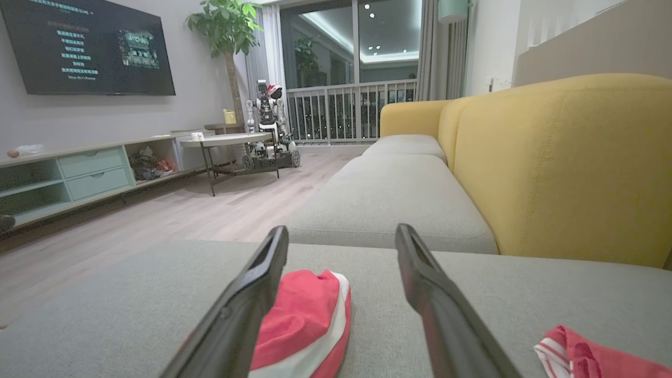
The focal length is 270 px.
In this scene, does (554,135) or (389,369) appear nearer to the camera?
(389,369)

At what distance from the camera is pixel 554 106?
1.698 ft

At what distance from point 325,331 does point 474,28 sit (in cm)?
356.1

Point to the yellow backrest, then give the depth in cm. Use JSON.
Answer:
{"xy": [559, 167], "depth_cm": 51.0}

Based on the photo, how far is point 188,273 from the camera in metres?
0.454

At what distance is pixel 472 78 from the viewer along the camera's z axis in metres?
2.907

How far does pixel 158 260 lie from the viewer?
51.9 cm

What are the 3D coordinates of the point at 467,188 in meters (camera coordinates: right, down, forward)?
(0.538, -0.002, 1.094)

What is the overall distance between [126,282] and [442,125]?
2440 millimetres

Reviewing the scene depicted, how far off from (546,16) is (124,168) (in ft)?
9.747

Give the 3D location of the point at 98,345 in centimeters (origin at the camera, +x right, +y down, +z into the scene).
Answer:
(-29.2, 19.2, 30.4)

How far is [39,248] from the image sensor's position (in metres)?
1.479

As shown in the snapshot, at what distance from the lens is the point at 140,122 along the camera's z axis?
2544 millimetres

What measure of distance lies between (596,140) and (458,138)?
105.1 centimetres

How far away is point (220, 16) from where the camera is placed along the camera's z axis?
3.124 meters

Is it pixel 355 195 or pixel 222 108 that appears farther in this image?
pixel 222 108

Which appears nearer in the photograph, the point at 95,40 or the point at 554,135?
the point at 554,135

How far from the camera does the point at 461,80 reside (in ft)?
11.246
